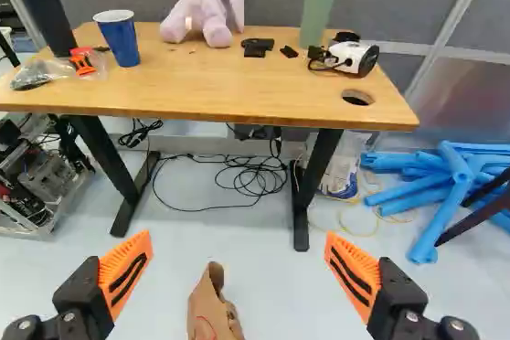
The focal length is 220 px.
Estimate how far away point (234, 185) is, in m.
1.25
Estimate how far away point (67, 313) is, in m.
0.10
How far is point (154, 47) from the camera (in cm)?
70.4
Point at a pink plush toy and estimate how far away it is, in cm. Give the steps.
Pixel: (199, 11)
Edge pixels: (175, 5), (243, 5)
Span in the image = 243 - 175 = 68 px
Physical span ≈ 22.8 cm
Depth = focal length · physical span / span in the image = 220 · 22.8 / 68 = 73.8 cm
